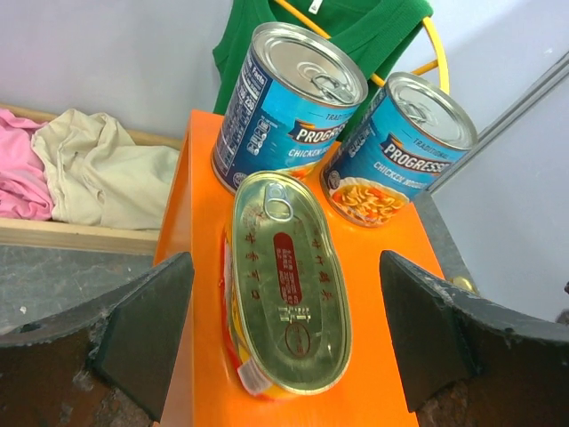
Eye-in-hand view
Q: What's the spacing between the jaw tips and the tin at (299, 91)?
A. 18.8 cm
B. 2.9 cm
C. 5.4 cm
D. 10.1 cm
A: D
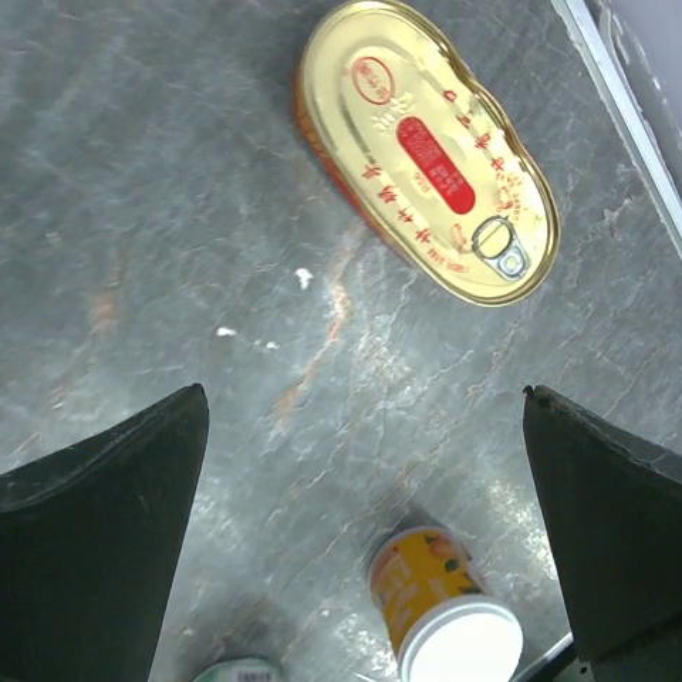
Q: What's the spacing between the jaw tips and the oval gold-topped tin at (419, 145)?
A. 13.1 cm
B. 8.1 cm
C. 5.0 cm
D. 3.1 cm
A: A
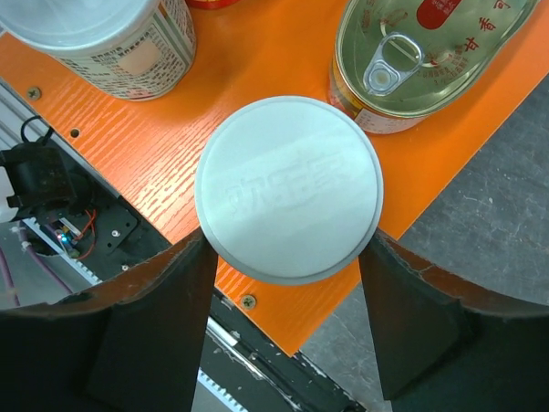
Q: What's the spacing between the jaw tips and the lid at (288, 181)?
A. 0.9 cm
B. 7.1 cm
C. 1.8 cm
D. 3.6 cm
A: D
